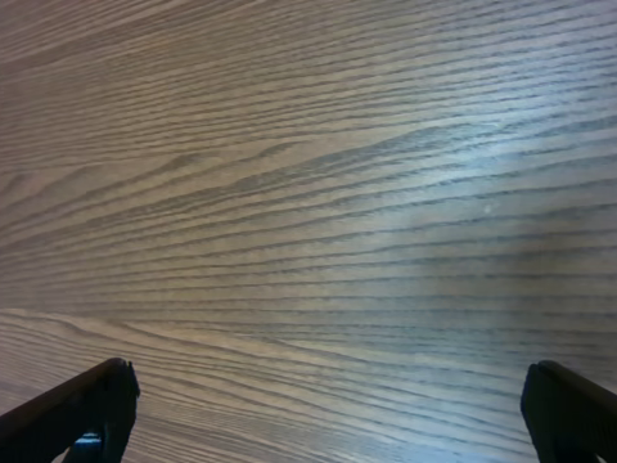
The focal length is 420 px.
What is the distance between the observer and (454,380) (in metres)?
0.216

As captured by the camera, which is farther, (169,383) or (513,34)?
(169,383)

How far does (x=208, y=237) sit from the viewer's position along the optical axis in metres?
0.279

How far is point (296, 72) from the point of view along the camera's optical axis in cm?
23.7

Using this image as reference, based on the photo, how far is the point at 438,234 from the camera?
0.212 m

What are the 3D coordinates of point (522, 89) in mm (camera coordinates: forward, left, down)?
(187, -99, -66)

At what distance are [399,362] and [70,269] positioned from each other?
274 millimetres

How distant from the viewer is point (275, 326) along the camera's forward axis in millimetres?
263

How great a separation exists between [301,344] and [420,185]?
0.393ft

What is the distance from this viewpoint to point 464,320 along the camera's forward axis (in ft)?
0.691

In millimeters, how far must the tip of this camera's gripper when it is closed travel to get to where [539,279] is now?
144

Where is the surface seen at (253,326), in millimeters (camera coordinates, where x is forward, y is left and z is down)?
(271, 35, 61)

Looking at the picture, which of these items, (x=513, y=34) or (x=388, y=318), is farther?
(x=388, y=318)

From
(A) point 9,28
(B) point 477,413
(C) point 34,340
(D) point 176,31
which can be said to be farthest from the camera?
(C) point 34,340

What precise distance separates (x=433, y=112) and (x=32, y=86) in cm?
32.1

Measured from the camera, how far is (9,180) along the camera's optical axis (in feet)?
1.217

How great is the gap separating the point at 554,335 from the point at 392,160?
0.116 meters

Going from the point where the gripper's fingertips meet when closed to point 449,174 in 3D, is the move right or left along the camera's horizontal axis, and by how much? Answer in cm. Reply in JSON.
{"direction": "right", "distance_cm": 6.6}

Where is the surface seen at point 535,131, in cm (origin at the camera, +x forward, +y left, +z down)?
(18.6, -10.5, -4.6)

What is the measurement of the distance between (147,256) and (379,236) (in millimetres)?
176

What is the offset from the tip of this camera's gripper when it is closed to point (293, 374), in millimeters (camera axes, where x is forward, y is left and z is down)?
(167, 13, 55)

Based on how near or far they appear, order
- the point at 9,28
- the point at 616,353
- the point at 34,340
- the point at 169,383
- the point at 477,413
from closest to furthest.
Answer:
the point at 616,353
the point at 477,413
the point at 169,383
the point at 9,28
the point at 34,340

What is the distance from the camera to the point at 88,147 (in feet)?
1.056

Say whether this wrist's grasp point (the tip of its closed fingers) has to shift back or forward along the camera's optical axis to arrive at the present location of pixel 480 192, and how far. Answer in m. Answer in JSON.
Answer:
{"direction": "forward", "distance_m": 0.105}

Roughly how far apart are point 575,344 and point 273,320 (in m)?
0.165

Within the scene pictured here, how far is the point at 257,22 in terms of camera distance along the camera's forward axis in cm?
24.5

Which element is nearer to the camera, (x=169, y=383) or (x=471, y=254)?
(x=471, y=254)
